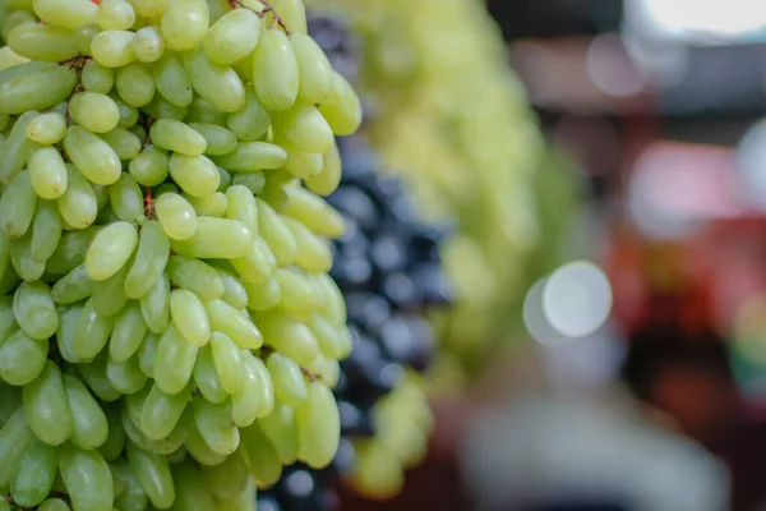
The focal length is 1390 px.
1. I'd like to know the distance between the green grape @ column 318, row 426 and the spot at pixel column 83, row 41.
0.133m
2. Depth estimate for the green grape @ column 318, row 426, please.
0.421m
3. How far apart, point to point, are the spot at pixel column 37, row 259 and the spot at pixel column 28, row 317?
0.016m
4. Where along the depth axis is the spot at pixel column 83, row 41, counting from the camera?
0.398m
